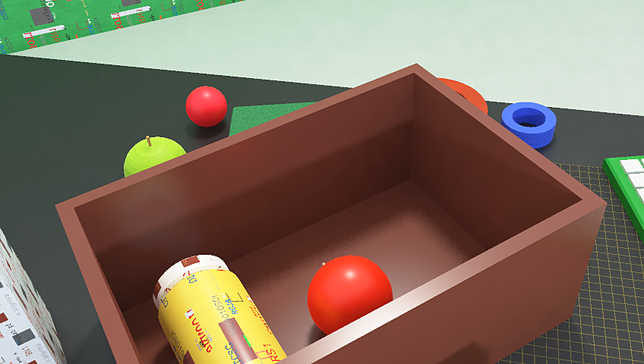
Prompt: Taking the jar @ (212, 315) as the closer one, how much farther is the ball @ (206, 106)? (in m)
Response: Roughly 0.245 meters.

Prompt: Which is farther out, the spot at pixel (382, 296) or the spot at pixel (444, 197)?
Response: Probably the spot at pixel (444, 197).

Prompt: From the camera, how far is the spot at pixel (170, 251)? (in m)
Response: I'd say 0.504 meters.

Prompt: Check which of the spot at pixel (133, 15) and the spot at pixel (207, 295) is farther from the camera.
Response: the spot at pixel (133, 15)

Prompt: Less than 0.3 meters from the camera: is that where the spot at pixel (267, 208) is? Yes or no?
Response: no

